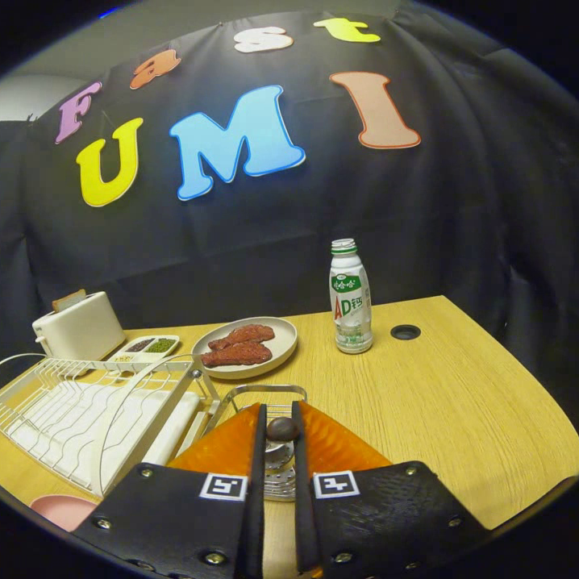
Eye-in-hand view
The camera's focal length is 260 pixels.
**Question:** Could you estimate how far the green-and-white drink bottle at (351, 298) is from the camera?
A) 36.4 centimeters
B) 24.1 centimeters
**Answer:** A) 36.4 centimeters

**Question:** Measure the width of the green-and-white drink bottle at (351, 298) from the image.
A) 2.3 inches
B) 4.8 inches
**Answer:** A) 2.3 inches

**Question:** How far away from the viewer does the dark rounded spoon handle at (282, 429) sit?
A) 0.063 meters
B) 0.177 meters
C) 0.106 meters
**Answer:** C) 0.106 meters

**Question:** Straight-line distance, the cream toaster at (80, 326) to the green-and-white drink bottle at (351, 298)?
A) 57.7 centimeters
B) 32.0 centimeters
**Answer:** A) 57.7 centimeters

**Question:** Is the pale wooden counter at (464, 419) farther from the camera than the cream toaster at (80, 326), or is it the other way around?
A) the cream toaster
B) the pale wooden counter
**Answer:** A) the cream toaster

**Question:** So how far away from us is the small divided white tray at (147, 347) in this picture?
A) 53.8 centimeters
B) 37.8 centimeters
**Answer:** A) 53.8 centimeters

